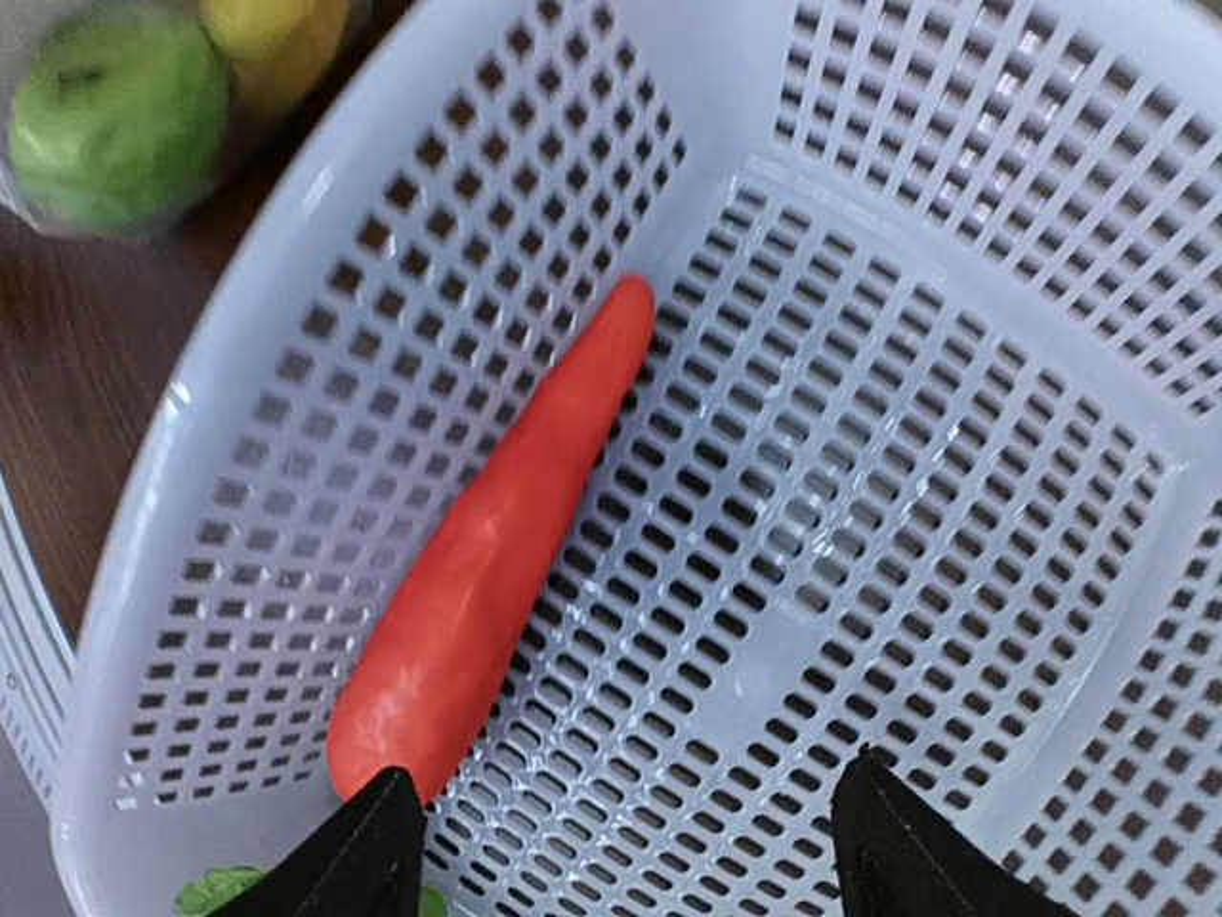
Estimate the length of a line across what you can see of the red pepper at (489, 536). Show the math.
Physical size: about 3.0 cm
Edges: (448, 514), (549, 568)
Size in the image = sqrt((549 - 448)^2 + (568 - 514)^2) = 115 px
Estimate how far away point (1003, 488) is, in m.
0.167
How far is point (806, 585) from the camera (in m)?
0.177
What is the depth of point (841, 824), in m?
0.090
